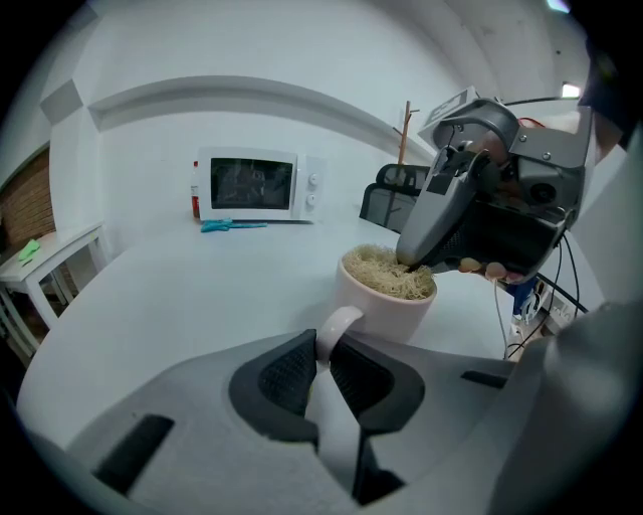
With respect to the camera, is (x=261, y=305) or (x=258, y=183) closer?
(x=261, y=305)

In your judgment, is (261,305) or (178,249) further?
(178,249)

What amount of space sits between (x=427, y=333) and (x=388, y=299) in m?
0.132

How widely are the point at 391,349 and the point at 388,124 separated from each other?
4.236 ft

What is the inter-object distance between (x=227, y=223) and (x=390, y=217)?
0.796 m

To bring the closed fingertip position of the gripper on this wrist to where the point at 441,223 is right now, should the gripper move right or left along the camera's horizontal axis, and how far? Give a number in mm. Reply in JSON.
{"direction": "right", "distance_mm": 73}

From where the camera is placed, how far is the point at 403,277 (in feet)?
0.339

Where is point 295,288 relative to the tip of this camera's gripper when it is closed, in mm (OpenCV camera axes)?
(-45, -4, 116)

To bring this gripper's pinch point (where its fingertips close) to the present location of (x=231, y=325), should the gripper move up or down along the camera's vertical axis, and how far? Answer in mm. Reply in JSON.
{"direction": "down", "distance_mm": 23}

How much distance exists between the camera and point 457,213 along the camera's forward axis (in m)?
0.078

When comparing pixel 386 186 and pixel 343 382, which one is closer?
pixel 343 382

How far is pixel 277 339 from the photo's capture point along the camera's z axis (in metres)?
0.086

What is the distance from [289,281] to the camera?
24.0 cm

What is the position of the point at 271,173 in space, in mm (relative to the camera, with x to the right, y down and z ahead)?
(-156, -267, 445)

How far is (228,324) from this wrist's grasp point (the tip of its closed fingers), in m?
0.117

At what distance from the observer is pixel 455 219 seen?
0.265 ft

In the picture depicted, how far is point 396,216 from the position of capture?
2.547ft

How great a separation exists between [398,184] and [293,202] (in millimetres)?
620

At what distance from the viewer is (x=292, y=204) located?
515 mm

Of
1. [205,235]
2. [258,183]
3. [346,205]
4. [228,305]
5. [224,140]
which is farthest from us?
[346,205]

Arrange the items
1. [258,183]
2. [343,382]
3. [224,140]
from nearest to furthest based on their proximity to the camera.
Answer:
[343,382], [258,183], [224,140]

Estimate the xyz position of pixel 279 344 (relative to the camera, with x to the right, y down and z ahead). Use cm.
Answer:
(-2.3, 5.1, 7.9)

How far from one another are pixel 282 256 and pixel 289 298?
0.127 meters

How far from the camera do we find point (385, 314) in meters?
0.106

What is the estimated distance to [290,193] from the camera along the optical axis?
496 millimetres

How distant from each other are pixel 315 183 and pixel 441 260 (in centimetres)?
49.1

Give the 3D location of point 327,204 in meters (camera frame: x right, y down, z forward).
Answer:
(0.049, -0.355, 1.017)
